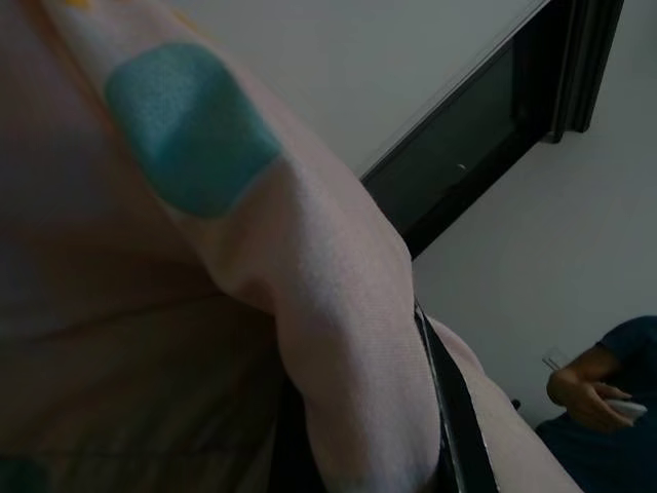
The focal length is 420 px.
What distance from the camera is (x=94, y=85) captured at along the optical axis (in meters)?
0.061

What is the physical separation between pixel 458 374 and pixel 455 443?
1.5 centimetres

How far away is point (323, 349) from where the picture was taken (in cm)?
5.4

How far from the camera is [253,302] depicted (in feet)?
0.208

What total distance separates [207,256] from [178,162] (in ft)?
0.046

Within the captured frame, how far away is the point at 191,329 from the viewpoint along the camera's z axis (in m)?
0.085

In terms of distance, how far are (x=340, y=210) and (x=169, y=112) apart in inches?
1.11

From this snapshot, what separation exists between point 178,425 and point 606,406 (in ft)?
3.446

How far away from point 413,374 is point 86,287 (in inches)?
2.59

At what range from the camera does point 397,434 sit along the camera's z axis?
2.19 inches

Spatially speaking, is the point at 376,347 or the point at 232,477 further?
the point at 232,477

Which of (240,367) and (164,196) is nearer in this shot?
(164,196)

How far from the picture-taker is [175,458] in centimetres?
8.2

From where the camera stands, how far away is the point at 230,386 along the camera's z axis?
3.27 inches

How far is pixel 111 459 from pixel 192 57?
0.077 metres

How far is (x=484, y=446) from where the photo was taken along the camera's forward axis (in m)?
0.062

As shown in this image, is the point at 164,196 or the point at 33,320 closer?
the point at 164,196

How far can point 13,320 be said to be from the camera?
0.270 feet

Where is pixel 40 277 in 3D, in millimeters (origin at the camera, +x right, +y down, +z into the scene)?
(-57, 6, 81)

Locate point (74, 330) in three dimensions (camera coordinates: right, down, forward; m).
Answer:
(-0.052, 0.017, 0.084)

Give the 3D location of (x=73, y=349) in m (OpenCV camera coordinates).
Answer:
(-0.052, 0.021, 0.084)
